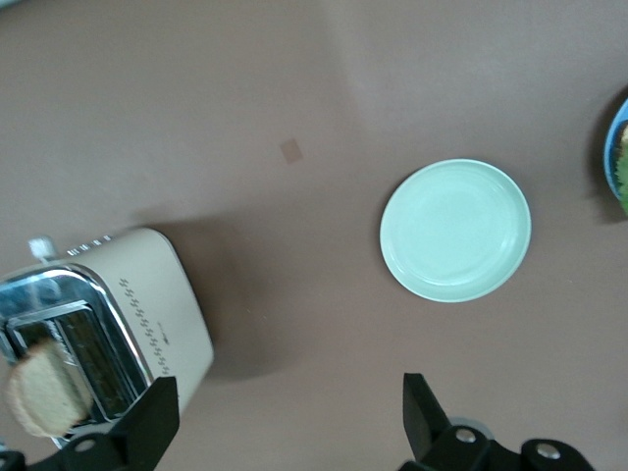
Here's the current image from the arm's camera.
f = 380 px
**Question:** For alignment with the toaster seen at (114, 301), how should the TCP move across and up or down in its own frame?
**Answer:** left 8.2 in, then down 1.0 in

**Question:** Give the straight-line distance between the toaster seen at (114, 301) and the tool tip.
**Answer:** 12.6 in

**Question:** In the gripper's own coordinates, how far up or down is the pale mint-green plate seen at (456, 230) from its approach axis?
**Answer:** up 1.7 in

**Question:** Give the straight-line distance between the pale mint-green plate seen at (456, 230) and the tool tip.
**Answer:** 16.6 in

